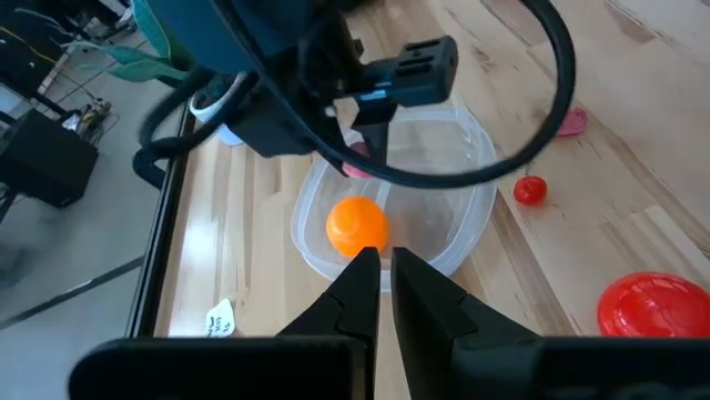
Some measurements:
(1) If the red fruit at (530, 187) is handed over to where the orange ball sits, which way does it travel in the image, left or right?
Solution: left
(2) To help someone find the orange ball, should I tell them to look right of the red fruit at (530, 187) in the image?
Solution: no
